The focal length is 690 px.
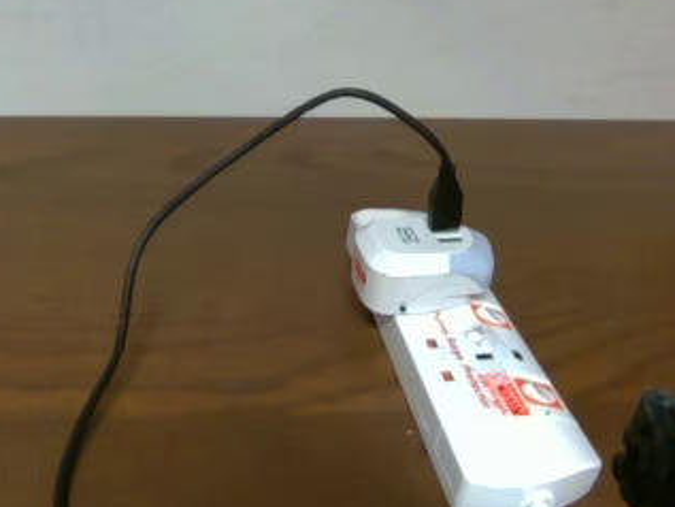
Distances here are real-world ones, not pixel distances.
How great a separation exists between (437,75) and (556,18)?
11.6 cm

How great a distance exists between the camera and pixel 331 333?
1.271ft

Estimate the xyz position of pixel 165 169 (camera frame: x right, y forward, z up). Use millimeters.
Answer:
(-135, 526, 66)

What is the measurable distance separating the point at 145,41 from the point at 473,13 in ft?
0.95

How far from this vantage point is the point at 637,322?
42.9 cm

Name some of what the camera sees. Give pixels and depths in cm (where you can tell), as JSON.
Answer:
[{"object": "socket", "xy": [490, 397], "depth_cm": 32.2}, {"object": "charger cable", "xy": [109, 369]}]

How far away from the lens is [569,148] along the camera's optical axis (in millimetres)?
640

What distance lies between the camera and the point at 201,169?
53.3 centimetres

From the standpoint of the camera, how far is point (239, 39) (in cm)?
58.5

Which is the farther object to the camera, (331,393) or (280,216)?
(280,216)

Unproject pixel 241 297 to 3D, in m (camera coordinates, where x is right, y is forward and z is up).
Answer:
(-0.057, 0.406, -0.025)

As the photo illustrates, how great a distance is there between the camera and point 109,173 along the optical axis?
514mm

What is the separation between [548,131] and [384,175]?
0.664 ft

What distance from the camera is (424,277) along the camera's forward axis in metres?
0.36

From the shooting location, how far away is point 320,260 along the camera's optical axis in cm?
44.5

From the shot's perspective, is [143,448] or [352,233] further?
[352,233]

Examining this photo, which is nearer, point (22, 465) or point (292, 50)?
point (22, 465)

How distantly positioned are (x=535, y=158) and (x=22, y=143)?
43.5 centimetres
